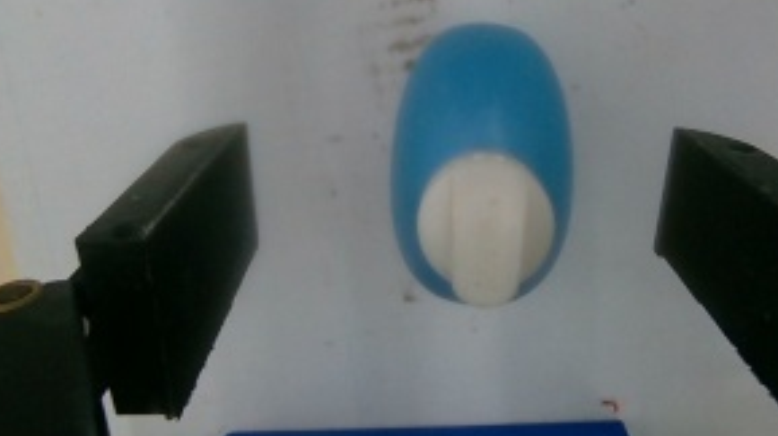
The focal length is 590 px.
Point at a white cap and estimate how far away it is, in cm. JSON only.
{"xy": [488, 222], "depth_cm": 13.3}
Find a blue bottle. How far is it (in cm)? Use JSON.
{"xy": [483, 146], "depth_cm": 15.0}
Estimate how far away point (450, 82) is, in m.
0.16
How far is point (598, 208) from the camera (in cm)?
32.5
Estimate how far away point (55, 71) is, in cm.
34.1
